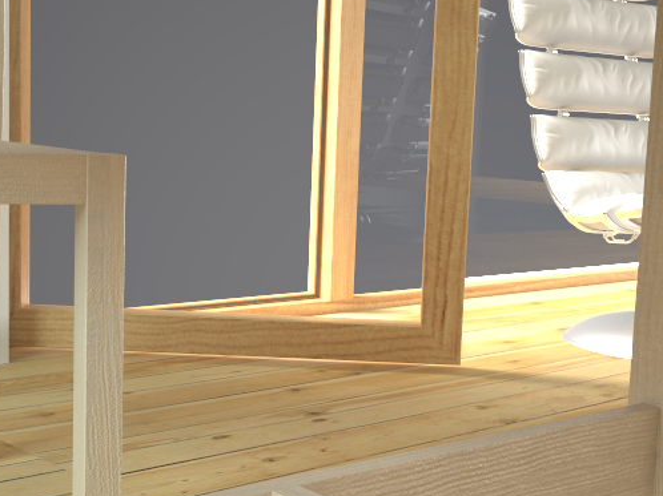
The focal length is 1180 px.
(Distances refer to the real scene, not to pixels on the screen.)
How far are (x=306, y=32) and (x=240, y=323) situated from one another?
578mm

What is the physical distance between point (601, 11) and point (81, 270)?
2002 mm

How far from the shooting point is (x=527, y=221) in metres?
3.52

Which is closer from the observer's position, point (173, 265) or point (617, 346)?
point (173, 265)

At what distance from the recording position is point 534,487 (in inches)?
38.3

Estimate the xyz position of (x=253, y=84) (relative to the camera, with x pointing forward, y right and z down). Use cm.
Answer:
(229, -15, -31)

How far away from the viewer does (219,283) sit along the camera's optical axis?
7.66 ft

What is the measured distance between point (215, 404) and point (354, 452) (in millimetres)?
351

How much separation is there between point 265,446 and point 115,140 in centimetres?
82

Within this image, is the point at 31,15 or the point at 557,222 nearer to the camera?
the point at 31,15

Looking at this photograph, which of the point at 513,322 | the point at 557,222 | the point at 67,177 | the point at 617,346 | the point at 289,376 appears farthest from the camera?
the point at 557,222

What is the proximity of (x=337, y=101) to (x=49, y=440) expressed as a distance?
2.91ft

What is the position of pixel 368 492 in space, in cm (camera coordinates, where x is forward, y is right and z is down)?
(85, 3, 18)

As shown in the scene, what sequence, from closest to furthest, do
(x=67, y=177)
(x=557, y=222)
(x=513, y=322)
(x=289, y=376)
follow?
(x=67, y=177) → (x=289, y=376) → (x=513, y=322) → (x=557, y=222)

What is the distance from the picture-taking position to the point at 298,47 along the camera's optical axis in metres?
2.28

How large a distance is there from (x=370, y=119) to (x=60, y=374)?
752 millimetres

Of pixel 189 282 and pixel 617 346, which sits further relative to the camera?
pixel 617 346

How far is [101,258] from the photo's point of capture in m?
1.21

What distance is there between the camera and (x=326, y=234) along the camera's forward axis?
2.31 metres

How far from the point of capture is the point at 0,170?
1.16m

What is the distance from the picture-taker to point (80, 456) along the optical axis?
124 cm

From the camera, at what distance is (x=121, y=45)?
230cm

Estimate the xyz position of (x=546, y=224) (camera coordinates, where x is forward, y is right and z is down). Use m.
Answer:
(3.58, 0.66, -0.07)
